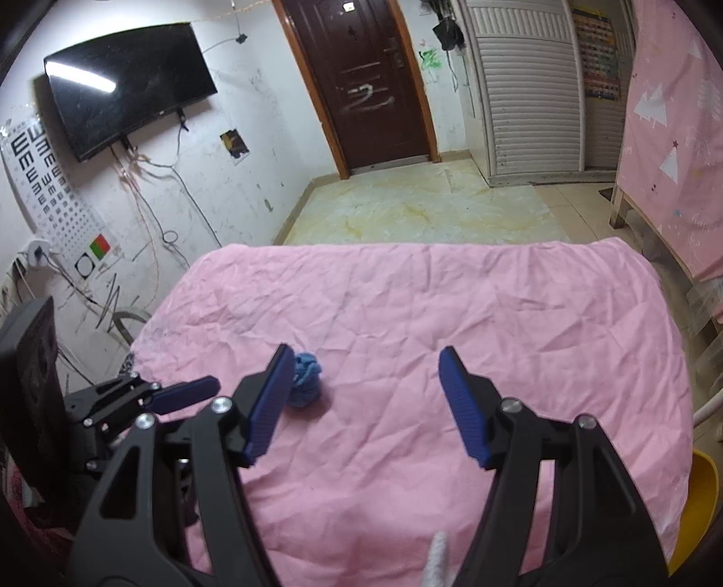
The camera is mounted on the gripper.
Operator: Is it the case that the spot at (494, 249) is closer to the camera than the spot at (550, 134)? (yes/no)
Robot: yes
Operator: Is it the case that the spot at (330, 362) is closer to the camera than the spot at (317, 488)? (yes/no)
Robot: no
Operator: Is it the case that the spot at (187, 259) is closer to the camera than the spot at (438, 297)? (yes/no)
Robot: no
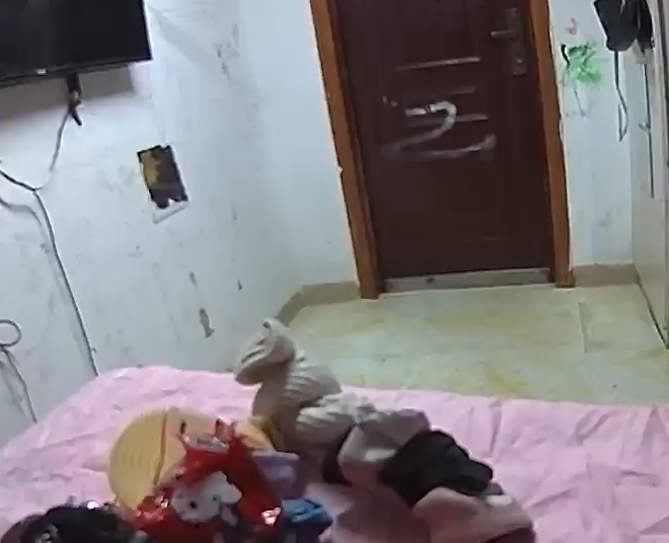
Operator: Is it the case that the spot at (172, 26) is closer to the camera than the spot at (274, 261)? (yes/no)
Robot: yes
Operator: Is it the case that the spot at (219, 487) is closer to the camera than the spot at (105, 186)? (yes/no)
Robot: yes
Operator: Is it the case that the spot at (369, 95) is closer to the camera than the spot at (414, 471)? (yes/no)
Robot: no
